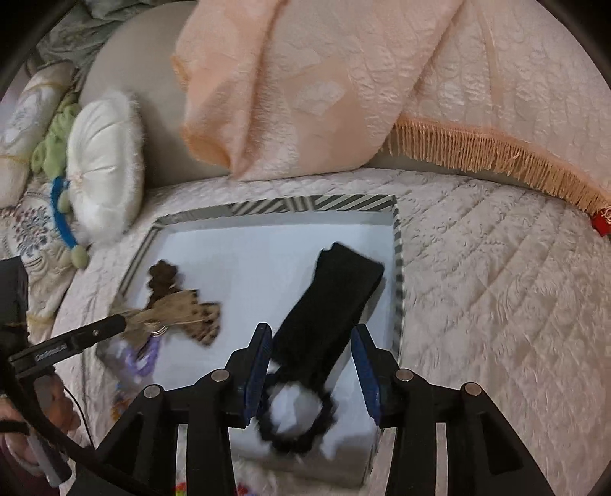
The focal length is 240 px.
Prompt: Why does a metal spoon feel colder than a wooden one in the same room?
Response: Metal conducts heat away from your hand faster than wood does.

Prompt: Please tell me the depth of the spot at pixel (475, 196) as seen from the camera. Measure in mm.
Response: 210

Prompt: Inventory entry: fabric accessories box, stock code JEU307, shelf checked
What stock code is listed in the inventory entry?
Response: The stock code listed is JEU307.

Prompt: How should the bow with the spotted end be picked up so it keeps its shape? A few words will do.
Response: Gently, by its middle knot

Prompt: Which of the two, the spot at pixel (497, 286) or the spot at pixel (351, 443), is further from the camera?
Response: spot at pixel (497, 286)

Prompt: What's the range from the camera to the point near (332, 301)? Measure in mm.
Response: 157

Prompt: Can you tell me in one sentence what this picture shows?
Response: A gripper reaches toward a white box with a striped rim holding a bow and black fabric items, set on a quilted cream surface with cushions and a fringed peach cover behind it.

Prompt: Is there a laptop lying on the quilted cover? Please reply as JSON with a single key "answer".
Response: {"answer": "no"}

